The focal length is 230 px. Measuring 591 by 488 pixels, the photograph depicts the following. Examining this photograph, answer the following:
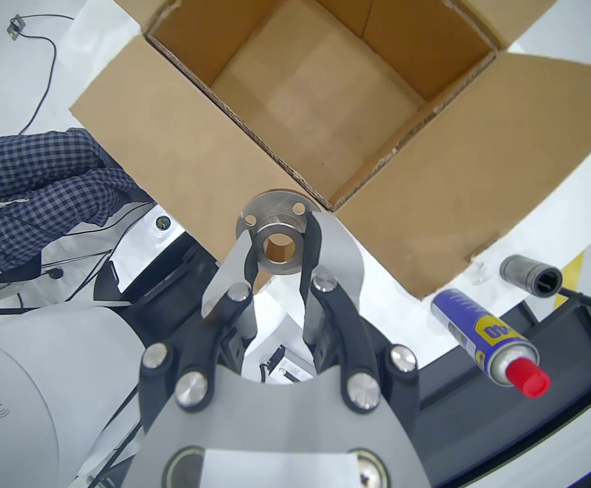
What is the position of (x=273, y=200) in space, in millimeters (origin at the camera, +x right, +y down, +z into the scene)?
(-14, -24, 131)

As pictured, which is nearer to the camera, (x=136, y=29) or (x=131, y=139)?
(x=131, y=139)

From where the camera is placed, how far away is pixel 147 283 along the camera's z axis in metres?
0.777

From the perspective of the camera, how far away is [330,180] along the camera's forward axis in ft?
1.274

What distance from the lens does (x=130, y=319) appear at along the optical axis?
0.648 metres

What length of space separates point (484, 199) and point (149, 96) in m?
0.331

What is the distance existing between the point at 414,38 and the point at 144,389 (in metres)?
0.404

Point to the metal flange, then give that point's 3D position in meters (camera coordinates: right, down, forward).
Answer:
[276,220], at (-0.012, -0.012, 0.126)

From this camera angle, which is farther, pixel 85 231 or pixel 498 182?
pixel 85 231

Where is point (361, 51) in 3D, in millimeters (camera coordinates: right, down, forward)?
(104, -302, 337)

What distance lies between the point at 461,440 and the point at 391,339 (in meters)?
0.613

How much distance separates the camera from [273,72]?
0.359 m

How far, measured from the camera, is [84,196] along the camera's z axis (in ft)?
2.020

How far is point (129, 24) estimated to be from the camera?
363 mm

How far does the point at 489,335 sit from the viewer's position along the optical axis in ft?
0.935

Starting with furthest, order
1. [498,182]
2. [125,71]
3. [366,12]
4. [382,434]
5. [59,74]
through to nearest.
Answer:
1. [59,74]
2. [366,12]
3. [125,71]
4. [498,182]
5. [382,434]

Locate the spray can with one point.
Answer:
[484,338]

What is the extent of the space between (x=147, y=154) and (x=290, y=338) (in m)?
1.090

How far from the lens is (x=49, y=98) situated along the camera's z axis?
39.63 inches
